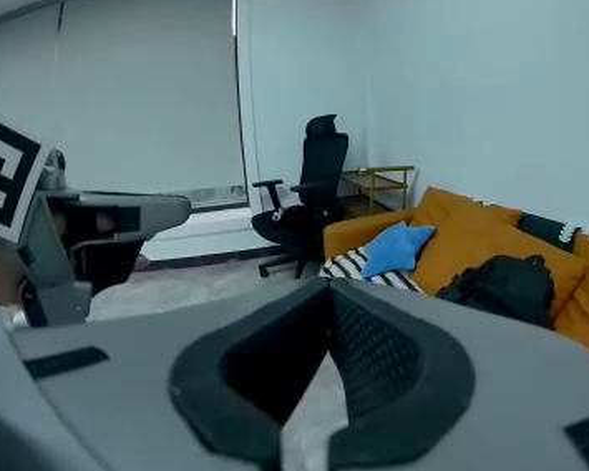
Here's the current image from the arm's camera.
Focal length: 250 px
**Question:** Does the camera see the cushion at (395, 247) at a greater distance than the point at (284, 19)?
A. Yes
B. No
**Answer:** B.

